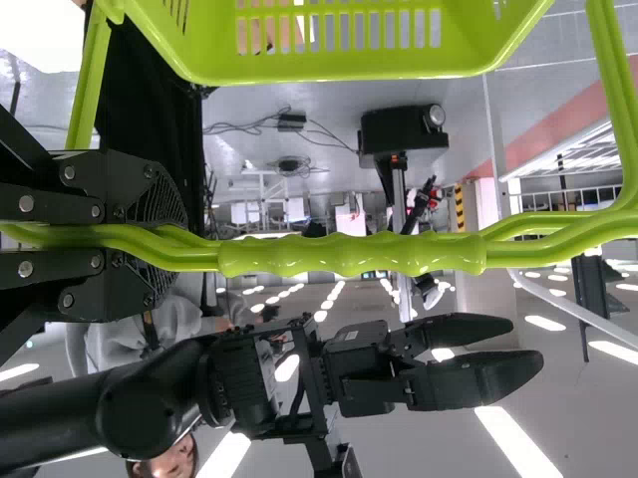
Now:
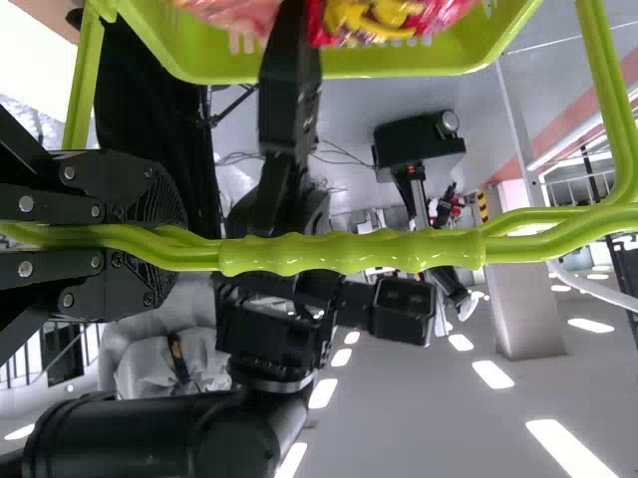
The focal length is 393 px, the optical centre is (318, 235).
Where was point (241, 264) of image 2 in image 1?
moved
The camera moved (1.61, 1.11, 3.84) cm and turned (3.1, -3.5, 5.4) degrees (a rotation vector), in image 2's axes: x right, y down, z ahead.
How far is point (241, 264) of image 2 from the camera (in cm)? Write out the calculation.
Same point in image 1: it moved, so can't triangulate
Depth: about 15.0 cm
